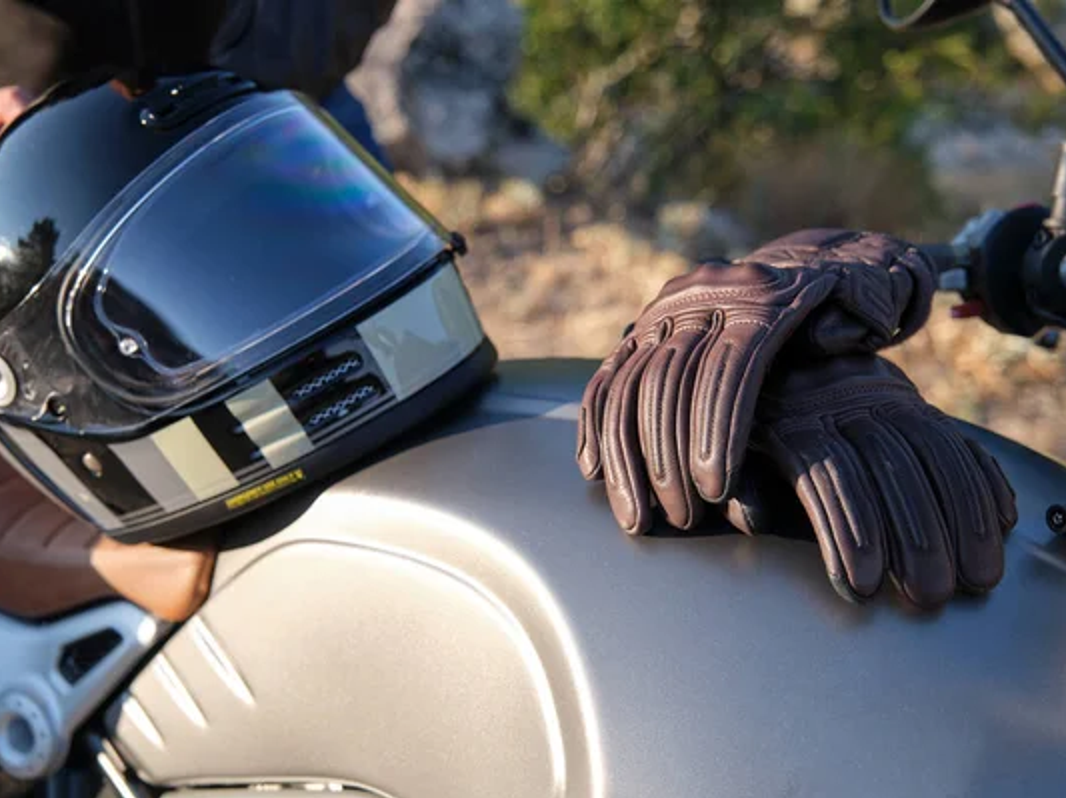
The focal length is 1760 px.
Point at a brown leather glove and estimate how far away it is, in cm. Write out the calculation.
Pixel: (729, 359)
Edges: (585, 475), (893, 239)
Size in the image = sqrt((893 - 585)^2 + (475 - 239)^2) = 388 px
True size: about 20.7 cm
Distance from the camera = focal length * true size / size in the image = 1760 * 20.7 / 388 = 93.9 cm
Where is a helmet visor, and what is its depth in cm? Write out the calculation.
Pixel: (239, 253)
Edges: (71, 345), (379, 173)
Size in the image = sqrt((379 - 71)^2 + (345 - 173)^2) = 353 px
True size: about 21.0 cm
Distance from the camera = focal length * true size / size in the image = 1760 * 21.0 / 353 = 104.7 cm
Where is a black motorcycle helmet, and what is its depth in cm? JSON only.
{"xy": [197, 301], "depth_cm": 103.7}
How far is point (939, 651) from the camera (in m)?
0.889
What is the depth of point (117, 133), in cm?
107.1
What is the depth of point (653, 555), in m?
0.944
